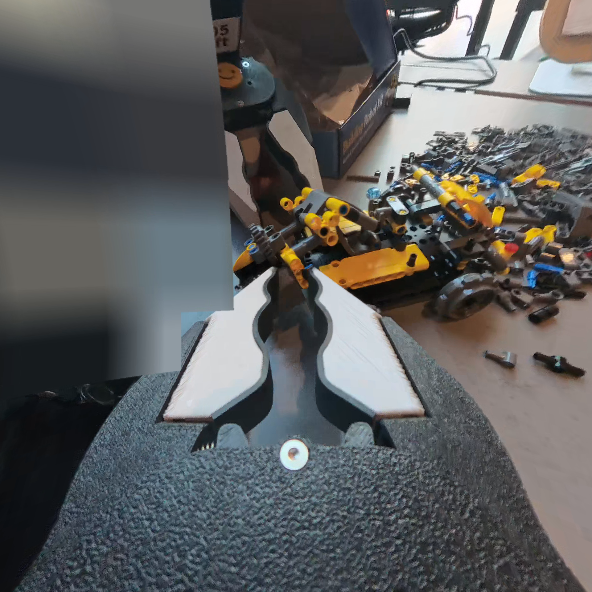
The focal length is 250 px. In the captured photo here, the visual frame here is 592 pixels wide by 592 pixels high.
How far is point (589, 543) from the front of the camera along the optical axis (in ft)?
0.37

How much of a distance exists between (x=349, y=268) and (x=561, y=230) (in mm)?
204

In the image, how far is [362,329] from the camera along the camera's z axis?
91 mm

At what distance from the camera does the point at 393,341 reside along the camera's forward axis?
8.6 cm

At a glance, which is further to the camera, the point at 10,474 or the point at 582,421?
the point at 10,474

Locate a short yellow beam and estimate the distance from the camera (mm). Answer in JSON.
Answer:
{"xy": [296, 267], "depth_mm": 149}

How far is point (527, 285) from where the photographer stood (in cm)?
18.7

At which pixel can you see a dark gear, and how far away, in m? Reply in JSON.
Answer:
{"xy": [264, 245], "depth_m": 0.154}

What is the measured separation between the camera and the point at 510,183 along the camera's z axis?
259 millimetres

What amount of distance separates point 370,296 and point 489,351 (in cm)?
8.3

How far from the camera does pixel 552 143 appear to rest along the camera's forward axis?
0.27m

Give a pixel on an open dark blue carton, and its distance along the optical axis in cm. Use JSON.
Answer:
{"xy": [362, 134], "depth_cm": 32.5}

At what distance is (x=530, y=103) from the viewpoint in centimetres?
36.1

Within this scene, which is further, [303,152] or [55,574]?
[303,152]

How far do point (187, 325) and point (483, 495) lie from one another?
0.21 meters

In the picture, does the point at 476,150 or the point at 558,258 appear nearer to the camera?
the point at 558,258

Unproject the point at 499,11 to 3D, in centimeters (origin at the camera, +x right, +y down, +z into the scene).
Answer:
(171.3, -239.9, 209.2)

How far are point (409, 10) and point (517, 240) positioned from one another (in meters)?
2.57

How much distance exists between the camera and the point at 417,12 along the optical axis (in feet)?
5.62

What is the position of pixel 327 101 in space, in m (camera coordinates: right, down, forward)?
(0.038, -0.234, 0.299)
